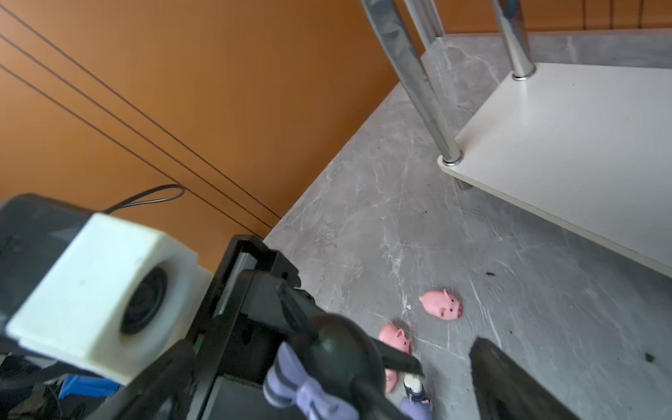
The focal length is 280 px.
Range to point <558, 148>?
33.2 centimetres.
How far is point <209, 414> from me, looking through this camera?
11.1 centimetres.
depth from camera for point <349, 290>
49.3 centimetres.
